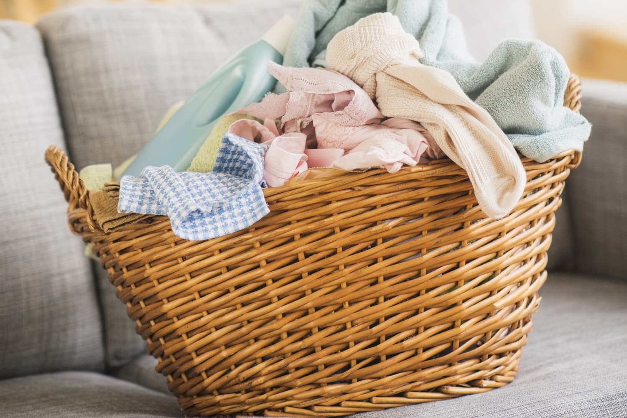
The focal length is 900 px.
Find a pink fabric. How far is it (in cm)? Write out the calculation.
Pixel: (332, 124)
Endpoints: (240, 109), (443, 154)
Apparent span = √((443 - 240)² + (154 - 109)²) = 208 px
Physical span ≈ 19.7 cm
Depth = focal length · physical span / apparent span = 900 · 19.7 / 208 = 85.2 cm
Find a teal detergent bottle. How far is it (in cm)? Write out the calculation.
Pixel: (215, 102)
Endpoints: (136, 176), (293, 28)
Apparent span = √((293 - 136)² + (176 - 28)²) = 216 px
Physical span ≈ 23.5 cm
Depth = focal length · physical span / apparent span = 900 · 23.5 / 216 = 97.9 cm
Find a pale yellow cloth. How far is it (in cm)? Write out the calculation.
Pixel: (429, 105)
Endpoints: (347, 28), (521, 194)
Apparent span = √((521 - 347)² + (194 - 28)²) = 240 px
Physical span ≈ 21.9 cm
Depth = focal length · physical span / apparent span = 900 · 21.9 / 240 = 82.1 cm
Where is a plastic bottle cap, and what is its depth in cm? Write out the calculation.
Pixel: (280, 34)
Endpoints: (273, 47), (289, 16)
Apparent span = √((289 - 273)² + (47 - 16)²) = 35 px
Physical span ≈ 3.9 cm
Depth = focal length · physical span / apparent span = 900 · 3.9 / 35 = 100.3 cm
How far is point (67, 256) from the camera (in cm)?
110.8
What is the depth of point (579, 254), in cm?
127.8
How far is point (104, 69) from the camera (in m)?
1.17
